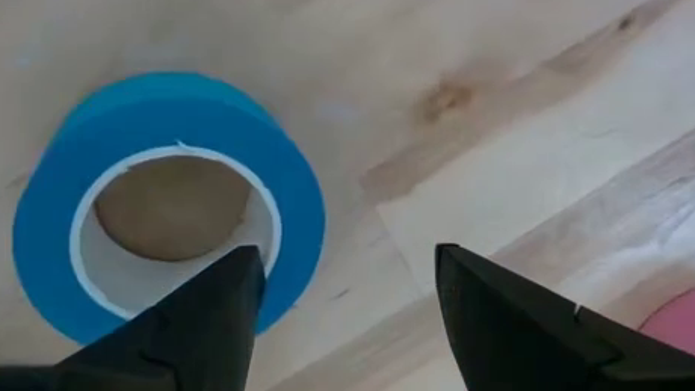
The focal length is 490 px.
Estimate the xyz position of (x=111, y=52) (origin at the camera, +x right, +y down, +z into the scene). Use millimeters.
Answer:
(-51, -31, 99)

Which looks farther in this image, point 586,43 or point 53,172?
point 586,43

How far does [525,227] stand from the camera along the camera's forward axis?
15.2 cm

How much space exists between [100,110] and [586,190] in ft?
0.45

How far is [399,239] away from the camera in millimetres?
140

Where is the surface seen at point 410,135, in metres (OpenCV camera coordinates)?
(0.016, -0.016, 0.129)

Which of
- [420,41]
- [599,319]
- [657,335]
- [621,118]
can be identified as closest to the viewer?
[599,319]

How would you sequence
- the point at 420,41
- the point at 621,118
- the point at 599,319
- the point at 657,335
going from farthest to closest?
the point at 657,335, the point at 621,118, the point at 420,41, the point at 599,319

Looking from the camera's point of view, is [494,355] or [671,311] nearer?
[494,355]

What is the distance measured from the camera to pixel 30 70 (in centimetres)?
9.6

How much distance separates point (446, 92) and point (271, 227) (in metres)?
0.06

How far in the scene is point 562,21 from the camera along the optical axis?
0.425 ft

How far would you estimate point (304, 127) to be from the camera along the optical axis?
11.9 cm

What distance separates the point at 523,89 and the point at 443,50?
27mm

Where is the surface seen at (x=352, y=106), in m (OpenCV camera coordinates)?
(0.001, -0.022, 0.121)

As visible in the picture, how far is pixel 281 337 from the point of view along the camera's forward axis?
141 millimetres

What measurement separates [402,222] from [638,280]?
93 millimetres

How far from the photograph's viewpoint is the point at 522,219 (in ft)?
0.49

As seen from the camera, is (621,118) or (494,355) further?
(621,118)

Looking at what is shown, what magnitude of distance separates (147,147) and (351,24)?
5.7 cm

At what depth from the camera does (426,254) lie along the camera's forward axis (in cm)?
14.5

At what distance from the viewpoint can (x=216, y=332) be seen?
7.3 cm

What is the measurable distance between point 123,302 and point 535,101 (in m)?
0.11
